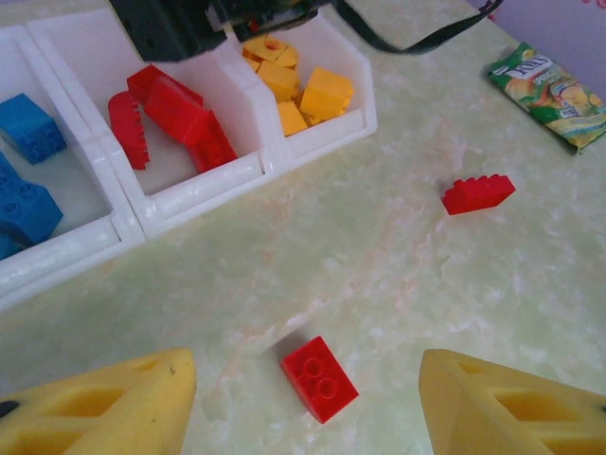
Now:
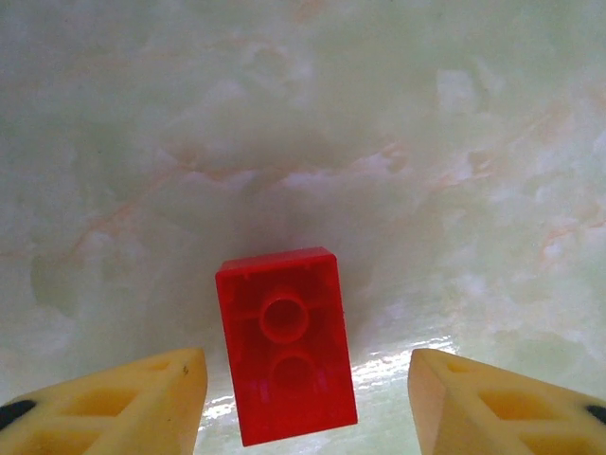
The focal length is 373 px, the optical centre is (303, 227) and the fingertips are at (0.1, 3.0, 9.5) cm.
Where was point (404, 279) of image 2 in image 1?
[350, 341]
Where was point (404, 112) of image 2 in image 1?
[317, 280]
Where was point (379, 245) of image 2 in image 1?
[334, 332]
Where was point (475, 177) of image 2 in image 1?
[355, 291]
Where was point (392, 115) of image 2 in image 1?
[314, 283]
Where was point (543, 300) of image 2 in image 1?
[407, 325]
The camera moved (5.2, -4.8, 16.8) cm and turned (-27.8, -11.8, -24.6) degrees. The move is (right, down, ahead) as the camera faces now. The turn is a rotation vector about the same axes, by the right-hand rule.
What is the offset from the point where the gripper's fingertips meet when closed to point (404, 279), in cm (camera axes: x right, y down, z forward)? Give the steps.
Same point in image 1: (350, 341)
Lens distortion: small
Without the rotation = (350, 341) rotated by (27.8, 11.8, 24.6) degrees = (413, 188)
Disparity in y = 188 - 279 = -91 px
Pixels from centre = 188 - 227 = -39 px
Depth = (focal length * move down - pixels from centre * move ahead) / disparity = (373 * (-4.8) - (-39) * 16.8) / (-91) = (-1790.4 - (-655.2)) / (-91) = -1135.2 / (-91) = 12.5 cm
Right of the camera = (x - centre x) * depth / focal length = (404 - 303) * 12.5 / 373 = 3.4 cm
Down from the camera = (y - centre y) * depth / focal length = (279 - 227) * 12.5 / 373 = 1.7 cm
Offset = (right, down, depth) - fingertips = (3.4, 1.7, 12.5) - (0.1, 3.0, 9.5) = (3.3, -1.3, 3.0) cm
Is that point where the fingertips would close? no
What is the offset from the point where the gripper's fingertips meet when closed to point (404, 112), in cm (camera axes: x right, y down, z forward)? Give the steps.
Same point in image 1: (317, 280)
Lens distortion: small
Without the rotation = (317, 280) rotated by (27.8, 11.8, 24.6) degrees = (413, 117)
Disparity in x = 413 - 404 = 9 px, too small to triangulate
Estimated depth: about 12.2 cm
Right of the camera = (x - centre x) * depth / focal length = (404 - 303) * 12.2 / 373 = 3.3 cm
Down from the camera = (y - centre y) * depth / focal length = (112 - 227) * 12.2 / 373 = -3.8 cm
Offset = (right, down, depth) - fingertips = (3.3, -3.8, 12.2) - (0.1, 3.0, 9.5) = (3.2, -6.8, 2.7) cm
Is that point where the fingertips would close? no
